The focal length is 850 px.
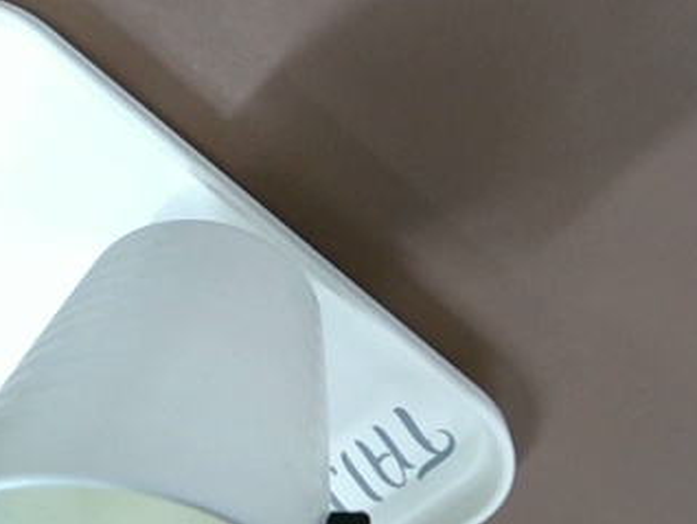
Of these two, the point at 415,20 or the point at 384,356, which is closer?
the point at 415,20

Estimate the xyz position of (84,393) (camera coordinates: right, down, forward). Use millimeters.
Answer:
(-43, 22, 141)

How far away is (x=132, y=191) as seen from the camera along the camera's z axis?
241 millimetres

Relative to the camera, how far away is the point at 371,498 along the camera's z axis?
0.283 meters

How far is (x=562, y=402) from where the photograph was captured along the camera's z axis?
25.6 centimetres

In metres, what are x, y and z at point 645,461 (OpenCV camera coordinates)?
(0.093, 0.062, 0.262)

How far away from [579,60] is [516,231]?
0.162 ft

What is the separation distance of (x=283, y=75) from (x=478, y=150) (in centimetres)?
5.5

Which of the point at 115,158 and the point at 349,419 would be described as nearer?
the point at 115,158

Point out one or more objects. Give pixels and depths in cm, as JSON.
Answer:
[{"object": "cup", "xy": [143, 419], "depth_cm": 13.6}]

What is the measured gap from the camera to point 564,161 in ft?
0.720

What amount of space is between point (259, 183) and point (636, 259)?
106mm

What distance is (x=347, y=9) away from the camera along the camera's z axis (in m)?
0.210

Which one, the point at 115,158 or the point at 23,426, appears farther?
the point at 115,158

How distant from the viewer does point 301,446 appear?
0.508 feet

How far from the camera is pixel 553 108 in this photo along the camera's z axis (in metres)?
0.213

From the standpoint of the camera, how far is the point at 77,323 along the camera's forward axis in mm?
163

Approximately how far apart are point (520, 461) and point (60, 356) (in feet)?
0.541
